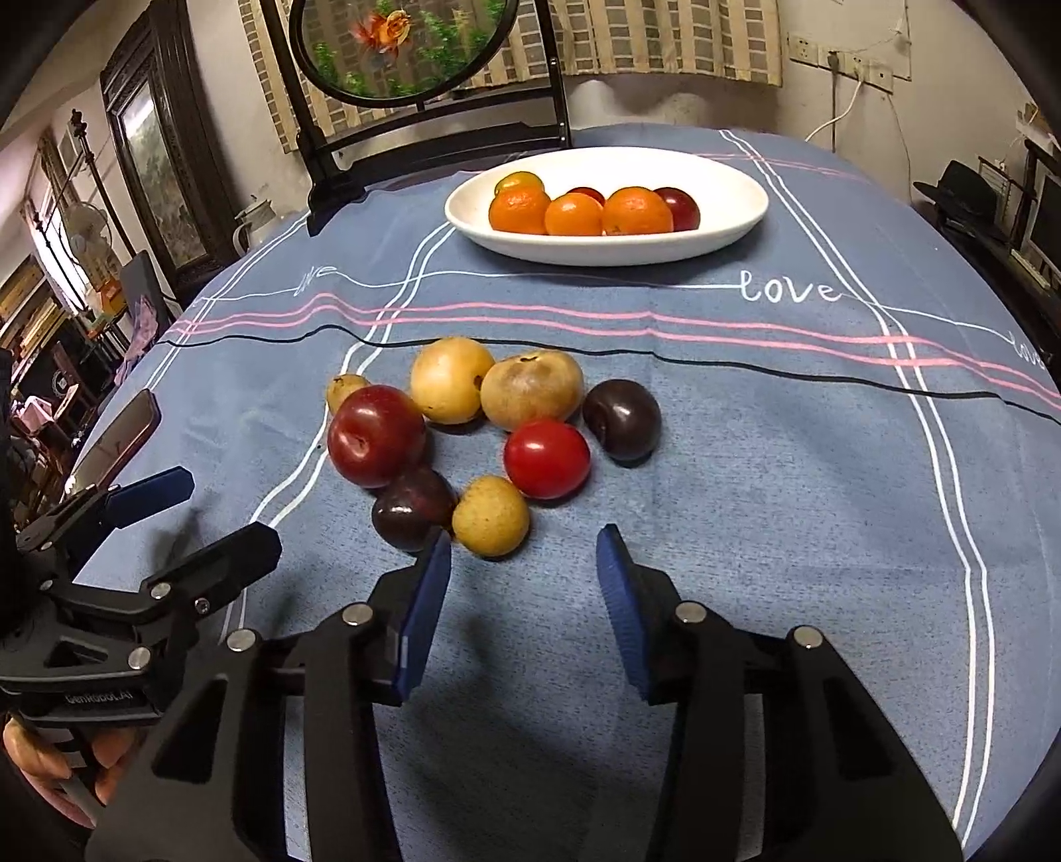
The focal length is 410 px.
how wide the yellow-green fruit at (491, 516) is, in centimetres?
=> 2.4 cm
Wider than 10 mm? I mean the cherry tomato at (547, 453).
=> yes
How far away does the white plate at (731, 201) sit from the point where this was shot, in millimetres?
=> 256 mm
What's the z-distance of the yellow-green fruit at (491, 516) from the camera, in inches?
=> 4.9 in
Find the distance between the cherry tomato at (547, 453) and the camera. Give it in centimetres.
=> 13.3 cm
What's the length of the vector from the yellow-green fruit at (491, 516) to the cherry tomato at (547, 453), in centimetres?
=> 2.7 cm
